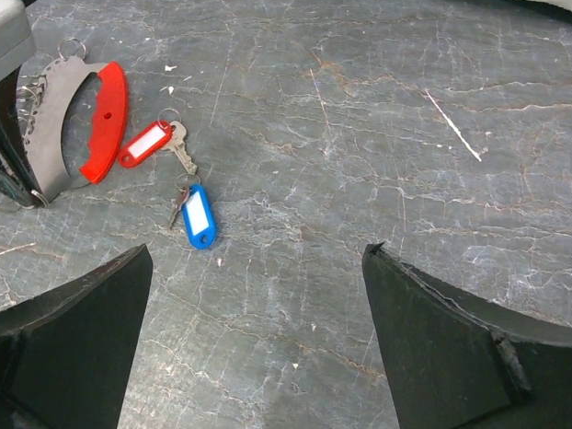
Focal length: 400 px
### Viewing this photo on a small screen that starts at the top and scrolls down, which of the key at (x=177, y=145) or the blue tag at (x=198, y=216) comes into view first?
the key

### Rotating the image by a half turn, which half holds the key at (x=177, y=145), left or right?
right

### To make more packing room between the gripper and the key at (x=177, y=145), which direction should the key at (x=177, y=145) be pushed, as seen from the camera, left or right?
left

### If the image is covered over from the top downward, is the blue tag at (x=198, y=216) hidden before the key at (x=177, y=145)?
no

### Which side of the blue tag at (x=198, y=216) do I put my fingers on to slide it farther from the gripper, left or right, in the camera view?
right

